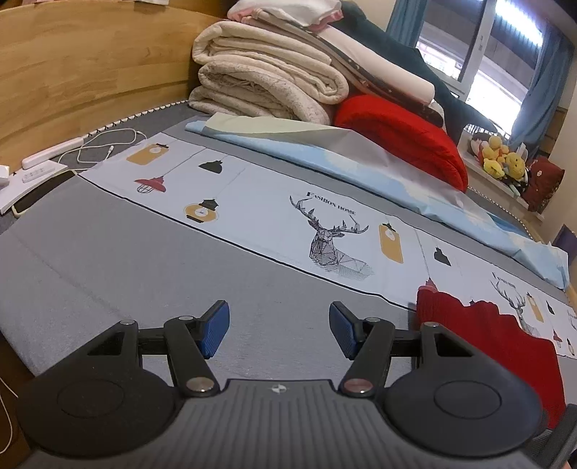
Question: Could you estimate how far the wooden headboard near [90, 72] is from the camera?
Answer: 18.6 inches

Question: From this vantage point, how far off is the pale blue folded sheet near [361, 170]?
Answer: 32.2 inches

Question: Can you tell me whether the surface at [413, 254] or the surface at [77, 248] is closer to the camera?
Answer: the surface at [77, 248]

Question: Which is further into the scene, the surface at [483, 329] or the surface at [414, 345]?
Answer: the surface at [483, 329]

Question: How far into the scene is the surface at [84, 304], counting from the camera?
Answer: 10.8 inches

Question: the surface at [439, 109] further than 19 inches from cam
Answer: yes

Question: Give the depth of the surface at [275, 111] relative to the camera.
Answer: 33.8 inches

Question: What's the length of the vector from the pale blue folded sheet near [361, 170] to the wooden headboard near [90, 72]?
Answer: 34.3 inches

